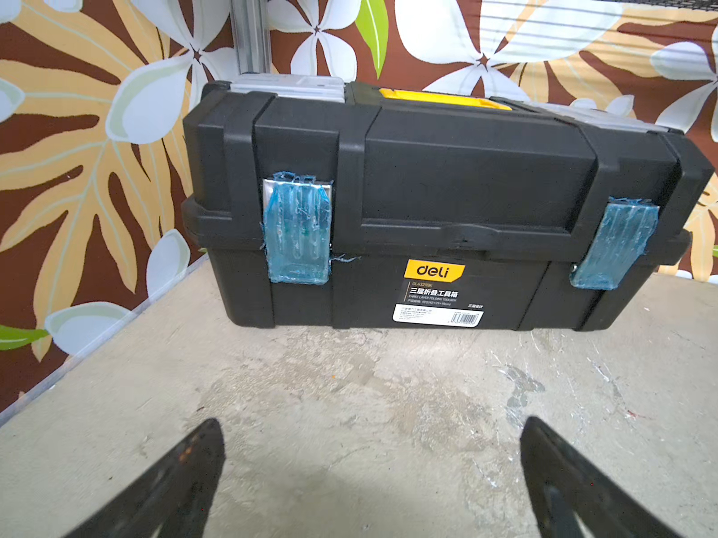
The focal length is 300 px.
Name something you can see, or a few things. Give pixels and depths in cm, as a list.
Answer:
- toolbox (413, 209): 21.9 cm

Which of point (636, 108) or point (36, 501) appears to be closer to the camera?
point (36, 501)

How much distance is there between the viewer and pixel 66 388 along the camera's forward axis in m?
0.235

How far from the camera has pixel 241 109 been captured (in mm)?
192

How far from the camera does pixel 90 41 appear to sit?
26.0cm

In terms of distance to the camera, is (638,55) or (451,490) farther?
(638,55)

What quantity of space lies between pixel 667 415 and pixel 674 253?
127 mm

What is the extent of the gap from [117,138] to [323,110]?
0.747 ft

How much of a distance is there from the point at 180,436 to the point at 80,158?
0.777 ft

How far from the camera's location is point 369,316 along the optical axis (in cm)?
28.1

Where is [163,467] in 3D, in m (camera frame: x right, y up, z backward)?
(-0.047, -0.045, -0.076)

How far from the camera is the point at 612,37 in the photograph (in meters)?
0.339

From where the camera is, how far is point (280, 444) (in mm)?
209

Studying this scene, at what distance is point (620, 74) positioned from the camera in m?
0.354

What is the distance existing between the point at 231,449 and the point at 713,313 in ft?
1.790

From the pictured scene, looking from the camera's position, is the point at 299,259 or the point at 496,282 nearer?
the point at 299,259

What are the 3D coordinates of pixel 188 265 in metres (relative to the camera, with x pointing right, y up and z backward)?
(-0.226, 0.005, -0.418)

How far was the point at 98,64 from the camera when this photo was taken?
0.882ft
